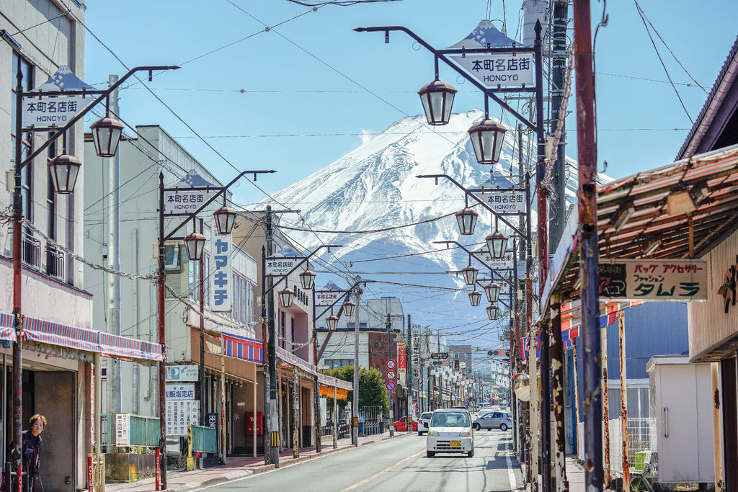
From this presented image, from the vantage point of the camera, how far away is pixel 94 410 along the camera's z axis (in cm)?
2255

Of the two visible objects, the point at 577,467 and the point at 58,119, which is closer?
the point at 58,119

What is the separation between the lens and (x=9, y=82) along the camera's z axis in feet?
65.7

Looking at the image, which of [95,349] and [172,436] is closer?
[95,349]

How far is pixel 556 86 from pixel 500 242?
8.81m

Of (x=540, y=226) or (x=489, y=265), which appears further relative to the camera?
(x=489, y=265)

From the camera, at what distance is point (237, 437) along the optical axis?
45375 mm

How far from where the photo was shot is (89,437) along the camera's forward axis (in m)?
23.4

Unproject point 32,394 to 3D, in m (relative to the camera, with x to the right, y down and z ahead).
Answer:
(-7.81, 3.45, 23.02)

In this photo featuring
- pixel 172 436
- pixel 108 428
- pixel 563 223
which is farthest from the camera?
pixel 172 436

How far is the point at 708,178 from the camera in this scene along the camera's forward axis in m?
9.03

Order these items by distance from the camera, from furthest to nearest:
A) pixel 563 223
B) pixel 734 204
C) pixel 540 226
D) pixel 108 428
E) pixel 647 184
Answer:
pixel 108 428 > pixel 563 223 > pixel 540 226 > pixel 734 204 > pixel 647 184

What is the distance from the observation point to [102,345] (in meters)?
20.6

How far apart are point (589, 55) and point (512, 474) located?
2157cm

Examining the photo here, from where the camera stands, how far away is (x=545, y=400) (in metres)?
14.4

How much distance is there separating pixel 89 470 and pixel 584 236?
15.0 m

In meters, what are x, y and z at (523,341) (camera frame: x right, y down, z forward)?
(4.57, 2.81, 29.28)

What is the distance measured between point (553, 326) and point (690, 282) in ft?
9.06

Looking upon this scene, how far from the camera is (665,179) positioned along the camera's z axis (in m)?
8.65

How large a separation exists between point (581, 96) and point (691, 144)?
23.1ft

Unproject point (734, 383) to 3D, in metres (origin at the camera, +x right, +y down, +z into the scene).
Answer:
(5.57, 2.10, 15.08)

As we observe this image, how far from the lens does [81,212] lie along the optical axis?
24062 millimetres

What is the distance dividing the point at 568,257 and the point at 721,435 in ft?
28.3
